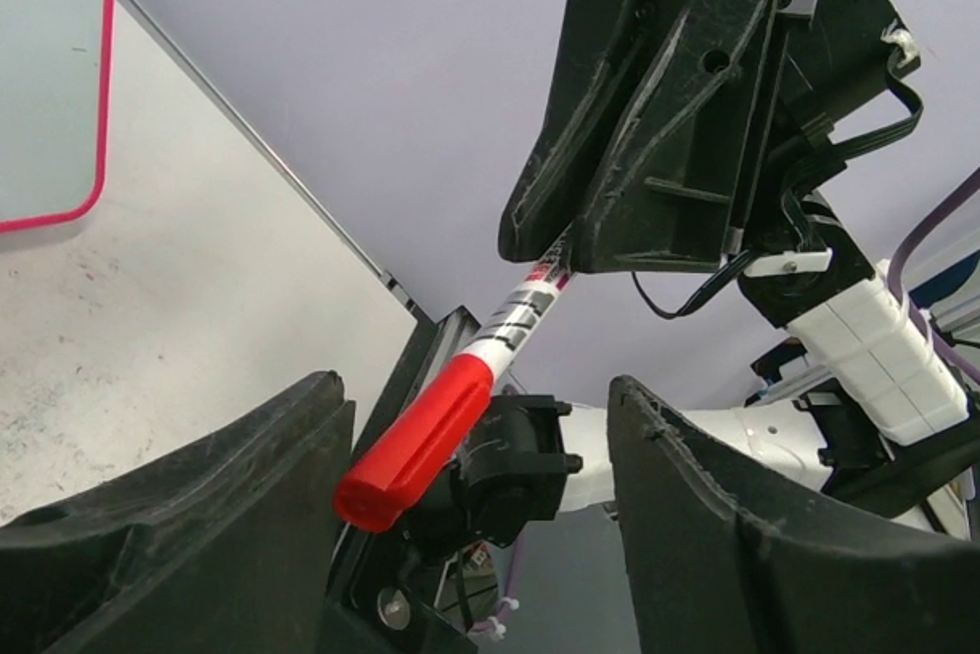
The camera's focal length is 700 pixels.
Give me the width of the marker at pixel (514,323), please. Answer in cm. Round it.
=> Somewhere near 1 centimetre.
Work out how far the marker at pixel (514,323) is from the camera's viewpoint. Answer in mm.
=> That's 156 millimetres.
